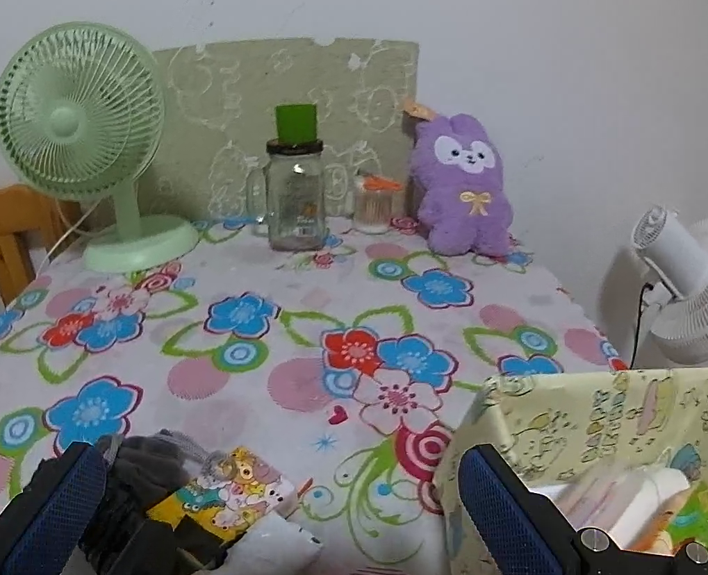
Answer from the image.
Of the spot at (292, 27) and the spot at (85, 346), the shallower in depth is the spot at (85, 346).
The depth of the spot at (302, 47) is 0.551 m.
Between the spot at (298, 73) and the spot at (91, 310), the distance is 0.431 m.
